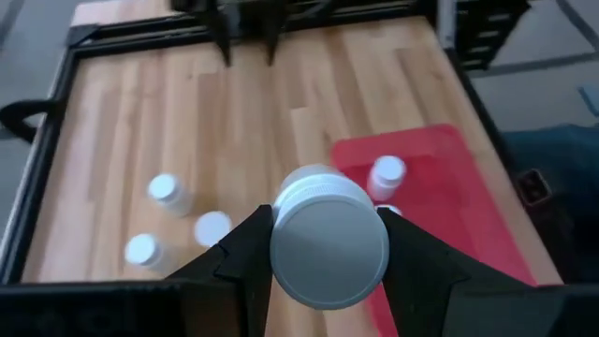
Of pixel 318,204 and pixel 330,162, which sits deeper in the scene? Pixel 330,162 is the more distant one.
Kindly provide the distance between pixel 117,73 and pixel 538,32. Looks like 2496 mm.
how far pixel 253,306 from pixel 153,233 Best guess: 429 mm.
i need the depth for pixel 152,178 488 mm.
How far into the scene is pixel 538,32, counting from the camera? Roughly 1991 mm from the viewpoint.
